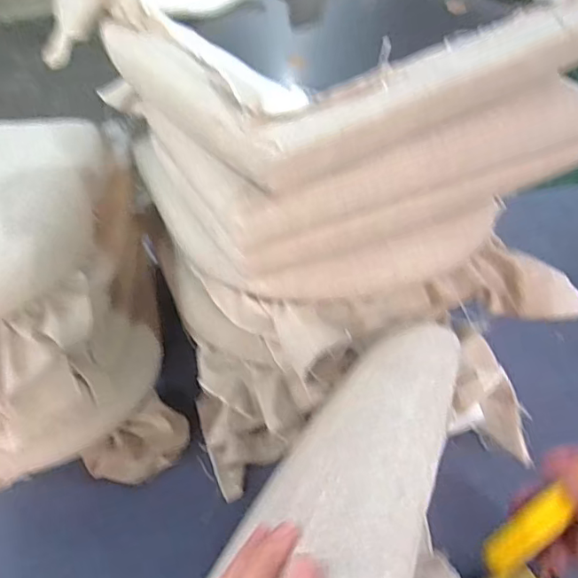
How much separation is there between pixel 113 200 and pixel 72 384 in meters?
0.277

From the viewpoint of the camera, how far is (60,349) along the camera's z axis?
62.9 centimetres

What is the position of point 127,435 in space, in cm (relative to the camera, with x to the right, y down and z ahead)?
(-25.4, 23.0, 83.6)

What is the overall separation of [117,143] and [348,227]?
0.489m

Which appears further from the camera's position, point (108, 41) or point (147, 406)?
point (147, 406)

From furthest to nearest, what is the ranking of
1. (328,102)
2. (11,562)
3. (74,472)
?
(74,472)
(11,562)
(328,102)

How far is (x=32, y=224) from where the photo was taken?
0.627 meters

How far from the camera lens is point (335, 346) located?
2.007ft

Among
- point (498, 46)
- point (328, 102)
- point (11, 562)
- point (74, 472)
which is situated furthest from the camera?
point (74, 472)

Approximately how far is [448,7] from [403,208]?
0.737 feet

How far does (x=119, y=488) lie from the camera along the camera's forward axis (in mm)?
766

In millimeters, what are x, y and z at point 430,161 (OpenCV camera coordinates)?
(141, -128, 567)

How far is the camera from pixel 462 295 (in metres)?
0.694

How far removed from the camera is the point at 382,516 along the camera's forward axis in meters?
0.293

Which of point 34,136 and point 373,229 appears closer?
point 373,229

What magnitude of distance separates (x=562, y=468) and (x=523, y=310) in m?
0.290

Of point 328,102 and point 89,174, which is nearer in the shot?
point 328,102

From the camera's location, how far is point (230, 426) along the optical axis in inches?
31.71

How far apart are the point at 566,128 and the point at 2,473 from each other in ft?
2.832

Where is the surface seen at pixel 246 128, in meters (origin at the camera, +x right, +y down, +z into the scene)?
(-0.033, -0.122, 0.419)

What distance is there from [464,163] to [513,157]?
0.245 feet

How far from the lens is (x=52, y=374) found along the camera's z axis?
0.630 meters

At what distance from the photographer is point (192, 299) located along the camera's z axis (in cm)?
80.5
